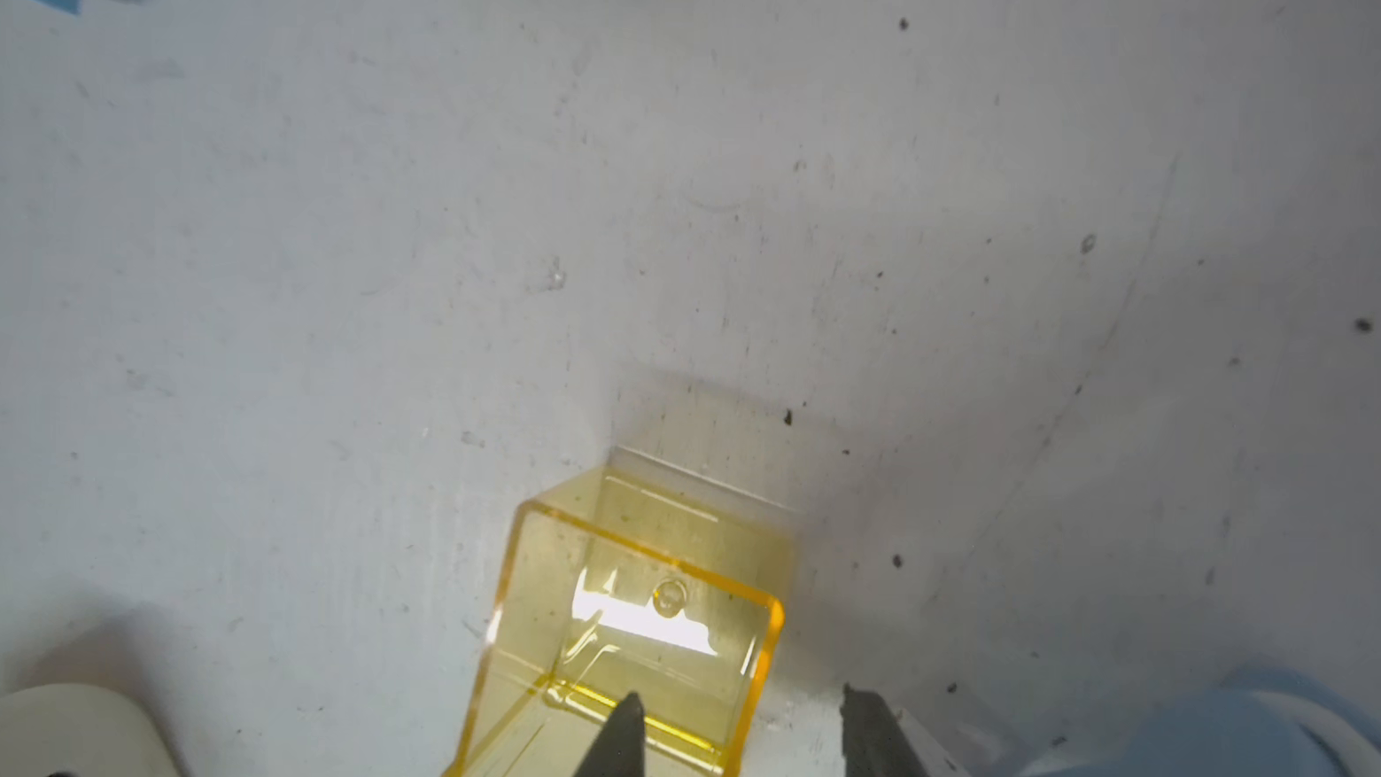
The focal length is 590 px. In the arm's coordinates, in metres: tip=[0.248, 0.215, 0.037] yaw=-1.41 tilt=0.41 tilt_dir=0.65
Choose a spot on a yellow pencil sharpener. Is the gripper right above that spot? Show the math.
Yellow pencil sharpener: pixel (650, 562)
Where the gripper would land: (743, 637)
Error right in the picture ~ -0.019 m
Error up in the picture ~ 0.013 m
Picture right, in the arm's axes = (cos(yaw), sin(yaw)) = (cos(-1.41), sin(-1.41)) = (0.160, -0.987)
Picture up, in the arm's axes = (-sin(yaw), cos(yaw)) = (0.987, 0.160)
Move = error right * picture right + error up * picture up = -0.019 * (0.160, -0.987) + 0.013 * (0.987, 0.160) = (0.010, 0.021) m
Target = tip + move = (0.248, 0.215) + (0.010, 0.021) = (0.258, 0.236) m
Length of the move = sqrt(0.010**2 + 0.021**2) = 0.023 m
Lined up (within 0.02 m)? 0.023 >= 0.02, so no
